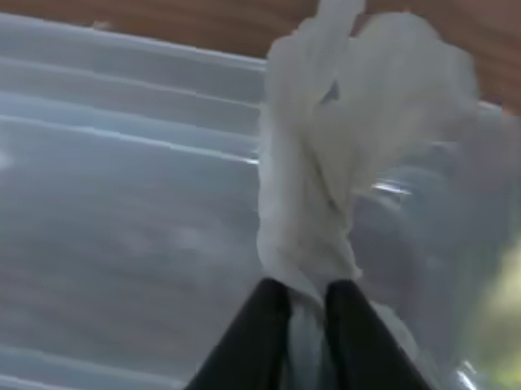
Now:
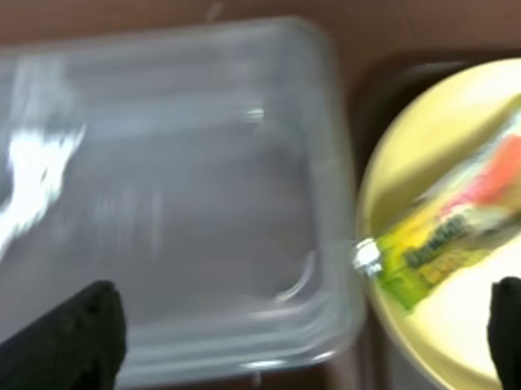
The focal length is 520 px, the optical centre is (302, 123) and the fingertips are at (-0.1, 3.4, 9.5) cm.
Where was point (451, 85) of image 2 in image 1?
out of view
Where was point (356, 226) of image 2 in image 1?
[461, 344]
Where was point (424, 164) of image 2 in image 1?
out of view
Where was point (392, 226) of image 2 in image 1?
[509, 357]
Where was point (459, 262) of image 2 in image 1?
out of view
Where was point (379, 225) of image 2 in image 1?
[493, 351]
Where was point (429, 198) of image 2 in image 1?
out of view
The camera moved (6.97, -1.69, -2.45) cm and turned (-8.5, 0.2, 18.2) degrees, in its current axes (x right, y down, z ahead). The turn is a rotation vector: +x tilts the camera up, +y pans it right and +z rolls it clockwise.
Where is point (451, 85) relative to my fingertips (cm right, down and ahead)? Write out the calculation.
Same point in image 1: out of view, so can't triangulate
Depth ≈ 28.3 cm
Right of the camera = (x − centre x) × depth ÷ focal length = (451 − 302) × 28.3 ÷ 520 = 8.1 cm
Down from the camera = (y − centre y) × depth ÷ focal length = (85 − 123) × 28.3 ÷ 520 = -2.1 cm
From the fingertips = (right, down, depth) − fingertips = (8.1, -2.1, 28.3) − (-0.1, 3.4, 9.5) = (8.2, -5.5, 18.8) cm
Between the fingers? no
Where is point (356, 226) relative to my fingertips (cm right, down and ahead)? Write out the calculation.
Same point in image 1: (461, 344)
Lens distortion: small
With the camera's turn undone = (461, 344) rotated by (8.5, -0.2, -18.2) degrees = (499, 202)
Shift in x = 499 − 356 = 143 px
Pixels from centre = 499 − 302 = 197 px
Depth = (focal length × move right − pixels from centre × move ahead) ÷ shift = (520 × 6.97 − 197 × (-2.45)) ÷ 143 = (3624.4 − (-482.65)) ÷ 143 = 4107.05 ÷ 143 = 28.7 cm
Right of the camera = (x − centre x) × depth ÷ focal length = (356 − 302) × 28.7 ÷ 520 = 3.0 cm
Down from the camera = (y − centre y) × depth ÷ focal length = (226 − 123) × 28.7 ÷ 520 = 5.7 cm
From the fingertips = (right, down, depth) − fingertips = (3.0, 5.7, 28.7) − (-0.1, 3.4, 9.5) = (3.1, 2.3, 19.2) cm
Between the fingers? no
